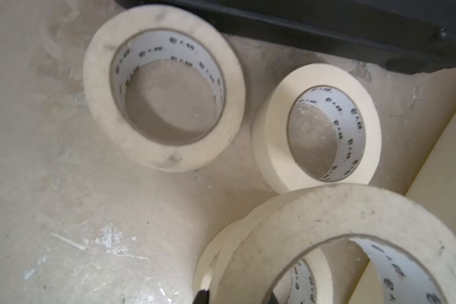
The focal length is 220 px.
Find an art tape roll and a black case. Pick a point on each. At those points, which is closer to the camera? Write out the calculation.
Art tape roll: pixel (152, 33), depth ≈ 15.7 cm
Black case: pixel (408, 30), depth ≈ 18.7 cm
Comparison: 15.7 < 18.7
Answer: art tape roll
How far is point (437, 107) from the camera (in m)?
0.275
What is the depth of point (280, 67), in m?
0.221
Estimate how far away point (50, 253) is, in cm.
16.5
